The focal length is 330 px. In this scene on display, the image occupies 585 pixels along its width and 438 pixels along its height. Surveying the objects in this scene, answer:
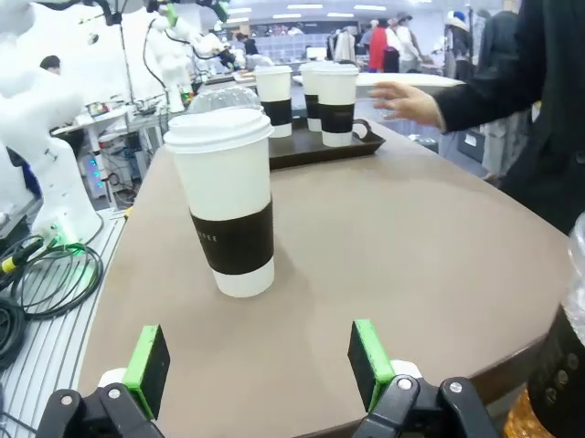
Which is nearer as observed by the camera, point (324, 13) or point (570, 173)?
point (570, 173)

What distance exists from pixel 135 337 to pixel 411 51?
554.2cm

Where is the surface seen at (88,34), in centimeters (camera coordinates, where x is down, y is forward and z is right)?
(-149.3, 188.0, -157.3)

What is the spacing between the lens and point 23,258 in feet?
1.794

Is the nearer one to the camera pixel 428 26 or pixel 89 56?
pixel 89 56

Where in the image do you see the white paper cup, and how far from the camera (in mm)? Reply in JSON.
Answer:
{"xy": [227, 213], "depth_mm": 260}

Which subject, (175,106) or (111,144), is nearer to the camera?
(175,106)

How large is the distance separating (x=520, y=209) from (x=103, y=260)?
0.789 metres

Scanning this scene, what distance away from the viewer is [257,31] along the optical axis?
5.441m

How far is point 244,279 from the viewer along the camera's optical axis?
0.302 meters

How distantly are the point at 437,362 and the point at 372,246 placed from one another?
0.168 meters

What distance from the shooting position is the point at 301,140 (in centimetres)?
74.0

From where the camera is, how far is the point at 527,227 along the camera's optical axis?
1.229 ft

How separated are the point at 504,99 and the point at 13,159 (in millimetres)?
3177

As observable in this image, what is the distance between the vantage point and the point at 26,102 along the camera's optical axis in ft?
1.619

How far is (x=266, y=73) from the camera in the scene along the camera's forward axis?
68.3cm

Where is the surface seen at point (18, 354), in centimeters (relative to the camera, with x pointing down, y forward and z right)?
(22.1, 40.2, -47.9)

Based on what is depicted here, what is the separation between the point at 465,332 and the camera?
249 mm
